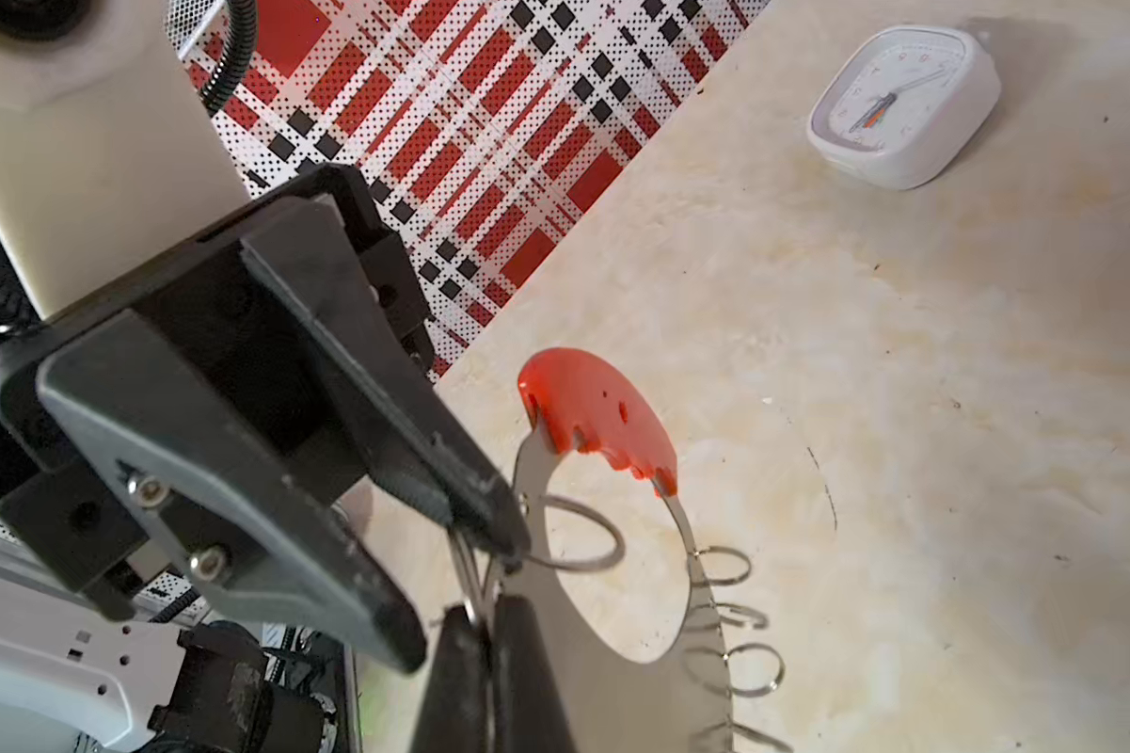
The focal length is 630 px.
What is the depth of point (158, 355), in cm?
11.7
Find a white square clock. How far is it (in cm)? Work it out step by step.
Pixel: (903, 102)
Opposite edges: (851, 57), (961, 149)
Size in pixels = √((961 − 851)² + (149 − 57)²) = 143 px
Actual size ≈ 9.6 cm
Distance = focal length × actual size / size in pixels = 630 × 9.6 / 143 = 42.3 cm
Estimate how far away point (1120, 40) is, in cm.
36.2
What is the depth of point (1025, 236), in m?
0.34
